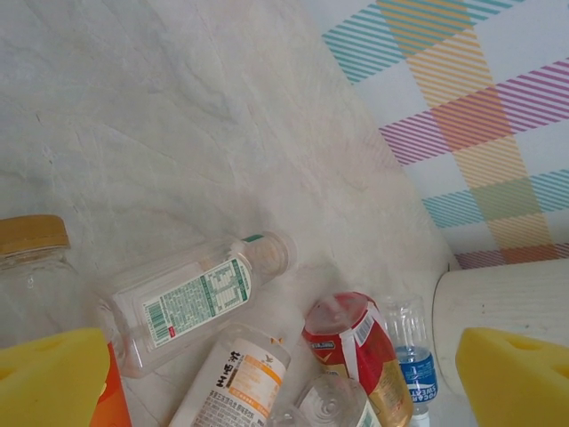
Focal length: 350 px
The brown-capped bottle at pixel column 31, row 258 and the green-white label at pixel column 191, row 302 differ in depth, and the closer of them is the brown-capped bottle.
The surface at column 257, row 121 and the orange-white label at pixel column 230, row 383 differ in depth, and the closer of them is the orange-white label at pixel column 230, row 383.
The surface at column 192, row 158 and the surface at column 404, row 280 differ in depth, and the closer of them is the surface at column 192, row 158.
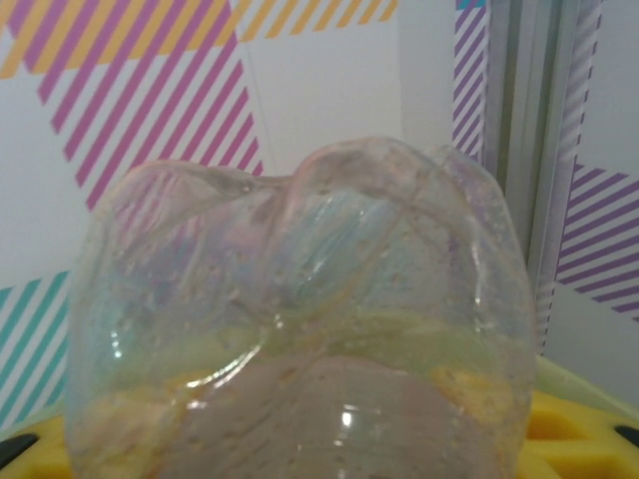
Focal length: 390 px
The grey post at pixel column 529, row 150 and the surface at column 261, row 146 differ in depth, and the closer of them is the surface at column 261, row 146.
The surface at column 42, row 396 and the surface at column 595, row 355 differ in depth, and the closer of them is the surface at column 42, row 396.
